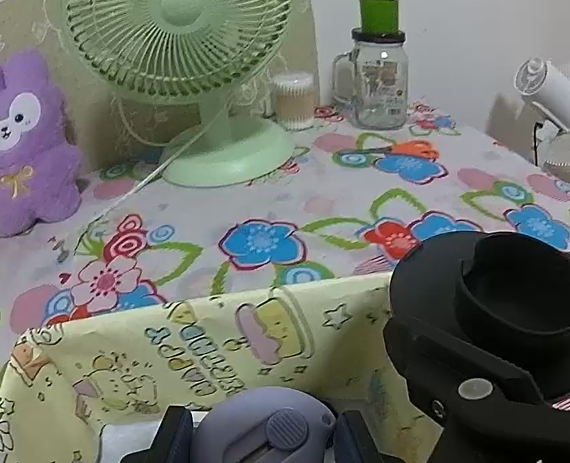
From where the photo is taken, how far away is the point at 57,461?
162mm

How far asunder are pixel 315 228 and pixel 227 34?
198mm

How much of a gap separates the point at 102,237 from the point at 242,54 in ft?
0.768

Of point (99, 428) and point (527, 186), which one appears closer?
point (99, 428)

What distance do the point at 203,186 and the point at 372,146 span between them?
0.220 meters

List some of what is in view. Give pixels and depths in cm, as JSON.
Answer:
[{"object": "small rounded lavender gadget", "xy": [255, 456], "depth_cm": 10.2}, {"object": "worktop", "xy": [323, 190], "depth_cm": 44.2}, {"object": "open yellow cartoon-print box", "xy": [148, 352], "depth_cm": 18.8}]

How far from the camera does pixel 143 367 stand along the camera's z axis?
193 mm

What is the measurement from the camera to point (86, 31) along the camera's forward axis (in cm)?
31.9

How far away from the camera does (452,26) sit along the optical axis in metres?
0.684

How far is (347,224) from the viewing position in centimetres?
39.0

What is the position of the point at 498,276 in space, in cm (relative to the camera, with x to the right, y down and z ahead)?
(6.7, 1.1, 11.8)

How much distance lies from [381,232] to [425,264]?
253 mm

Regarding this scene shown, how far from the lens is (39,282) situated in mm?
361

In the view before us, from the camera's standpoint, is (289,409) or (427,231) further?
(427,231)

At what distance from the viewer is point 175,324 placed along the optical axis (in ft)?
0.600

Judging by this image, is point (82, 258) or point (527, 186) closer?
point (82, 258)

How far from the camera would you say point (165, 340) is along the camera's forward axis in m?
0.186

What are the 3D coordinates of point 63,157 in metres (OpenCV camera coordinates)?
(-0.257, -0.098, 0.437)
